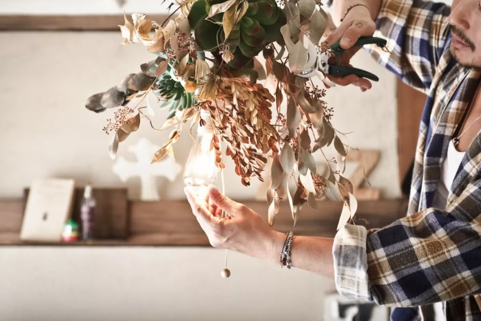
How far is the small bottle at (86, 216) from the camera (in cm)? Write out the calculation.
Edges: (89, 184), (85, 240)
True size ≈ 27.3 cm
Size in the image = sqrt((89 - 85)^2 + (240 - 184)^2) = 56 px
Focal length ≈ 460 px
Distance from the camera = focal length * true size / size in the image = 460 * 27.3 / 56 = 224.2 cm
